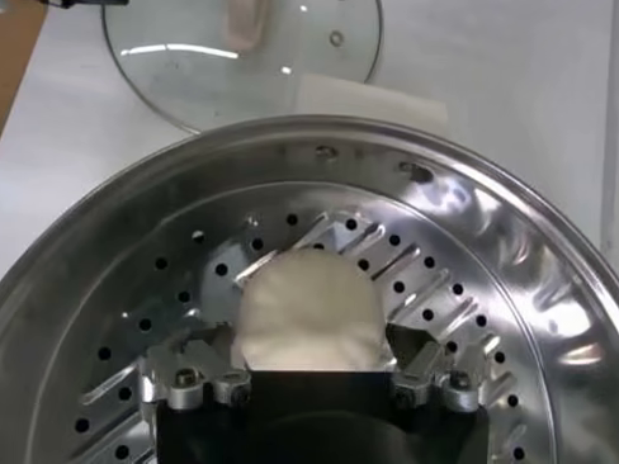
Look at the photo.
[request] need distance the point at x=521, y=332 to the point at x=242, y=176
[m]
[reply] 0.180m
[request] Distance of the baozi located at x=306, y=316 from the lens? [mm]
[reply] 227mm
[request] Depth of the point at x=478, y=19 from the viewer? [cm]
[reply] 48.6cm
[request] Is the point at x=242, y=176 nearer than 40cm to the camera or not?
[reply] yes
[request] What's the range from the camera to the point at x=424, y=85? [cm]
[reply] 45.4cm
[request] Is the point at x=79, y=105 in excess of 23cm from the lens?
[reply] yes
